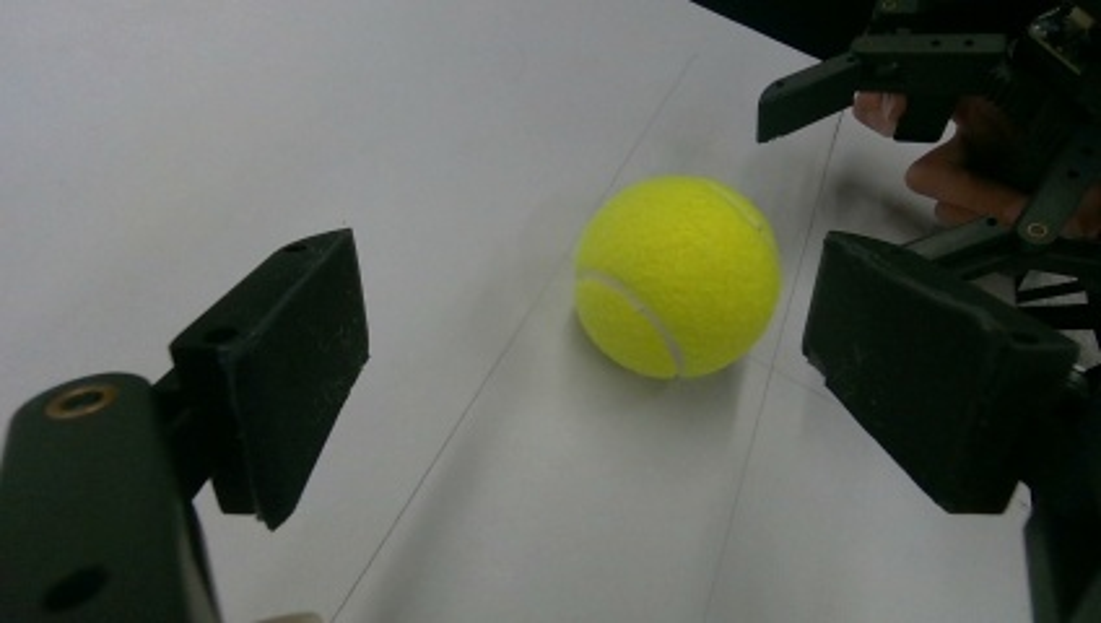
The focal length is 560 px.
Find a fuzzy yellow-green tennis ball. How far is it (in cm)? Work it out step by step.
Pixel: (673, 263)
Edges: (577, 277), (780, 277)
Apparent span = 780 - 577 = 203 px
True span: about 6.1 cm
Depth = focal length * true span / apparent span = 560 * 6.1 / 203 = 16.8 cm
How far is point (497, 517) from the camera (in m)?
0.164
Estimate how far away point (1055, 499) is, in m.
0.061
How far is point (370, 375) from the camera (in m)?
0.179
